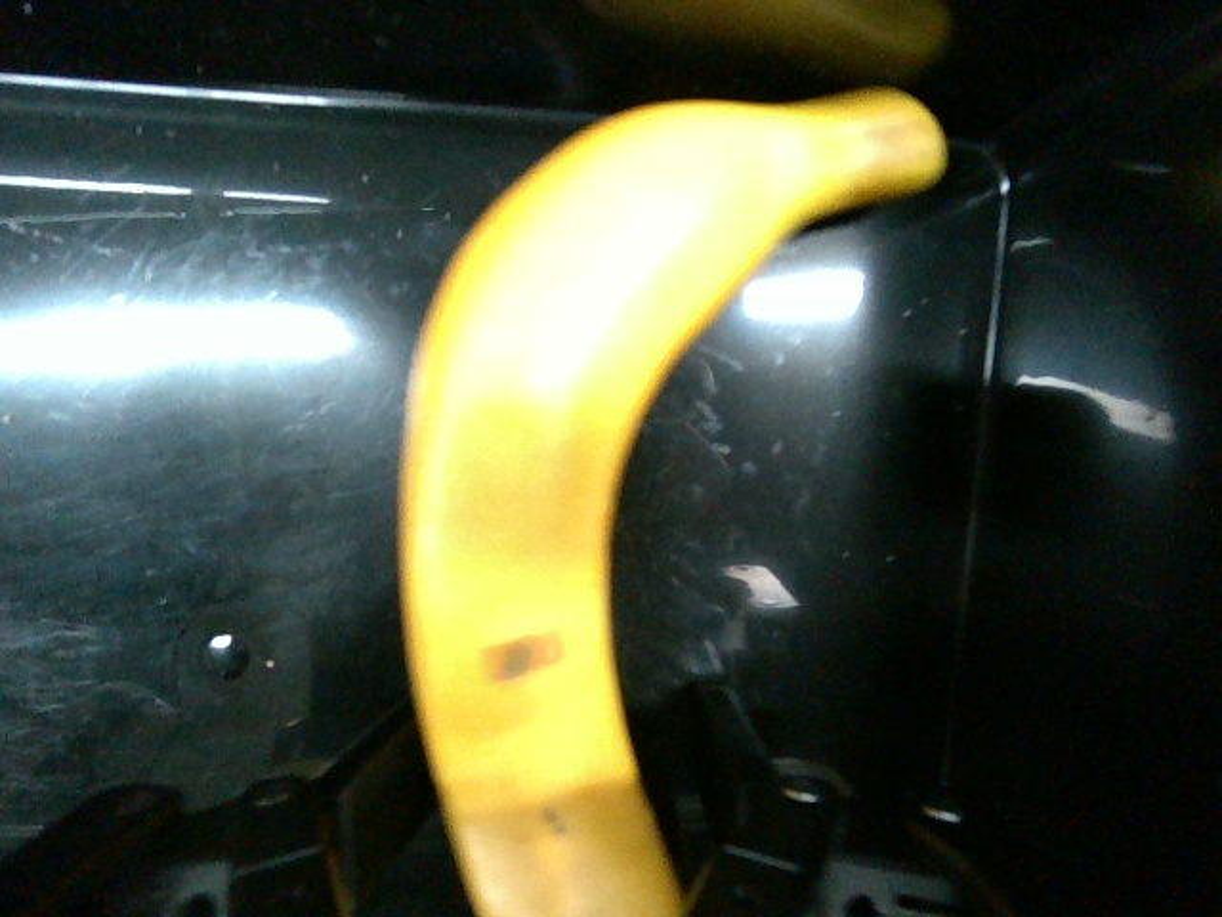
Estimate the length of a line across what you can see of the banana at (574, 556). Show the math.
Physical span ≈ 12.6 cm
Opposite edges: (462, 876), (735, 103)
Span in the image = √((735 − 462)² + (876 − 103)²) = 820 px
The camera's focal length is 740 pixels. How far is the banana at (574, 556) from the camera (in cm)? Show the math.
Depth = focal length × physical span ÷ span in the image = 740 × 12.6 ÷ 820 = 11.4 cm
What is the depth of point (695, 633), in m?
0.151
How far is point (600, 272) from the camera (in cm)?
10.6
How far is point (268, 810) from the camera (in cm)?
11.2
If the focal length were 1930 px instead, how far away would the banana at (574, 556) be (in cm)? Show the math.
Depth = focal length × physical span ÷ span in the image = 1930 × 12.6 ÷ 820 = 29.7 cm
